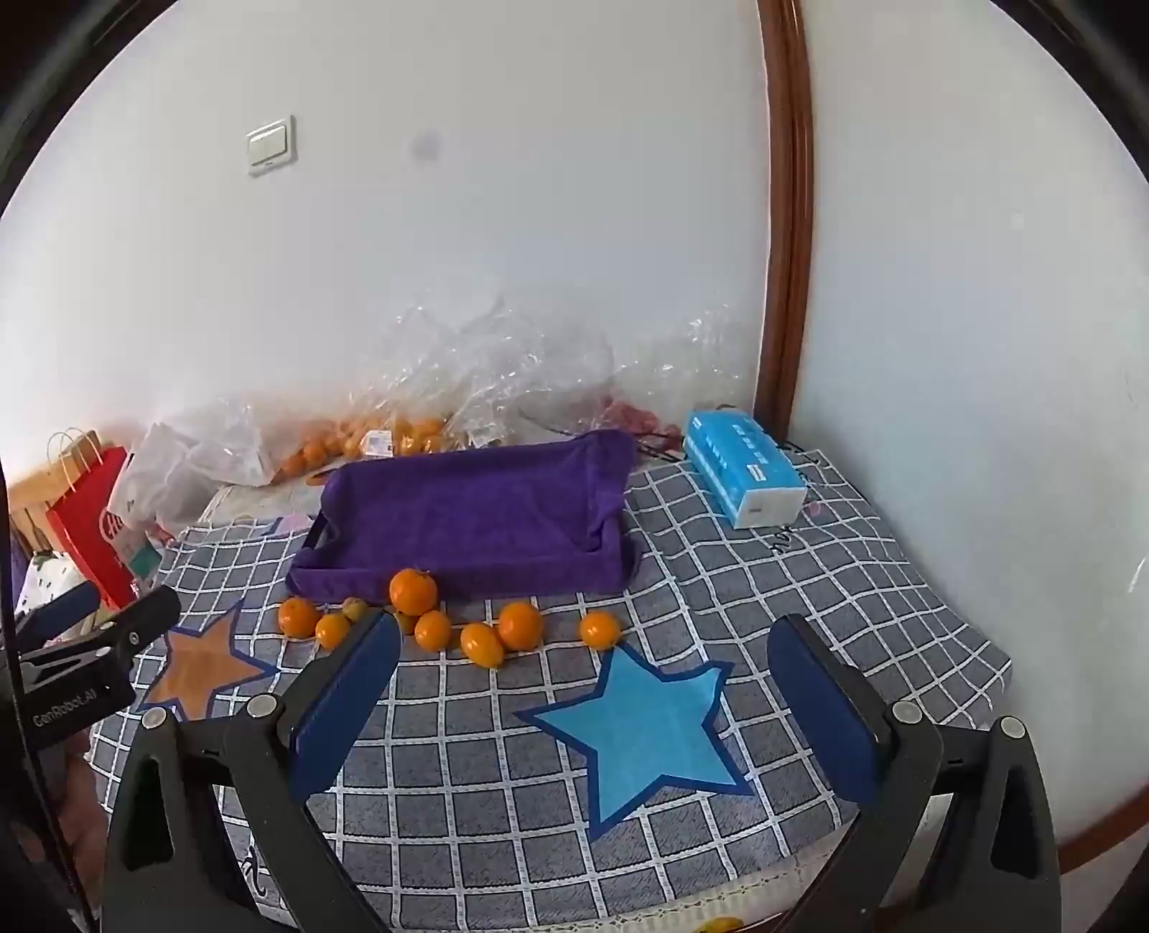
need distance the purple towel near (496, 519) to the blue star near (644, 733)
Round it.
11 inches
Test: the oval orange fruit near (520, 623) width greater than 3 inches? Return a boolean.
false
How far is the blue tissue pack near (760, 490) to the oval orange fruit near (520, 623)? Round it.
10 inches
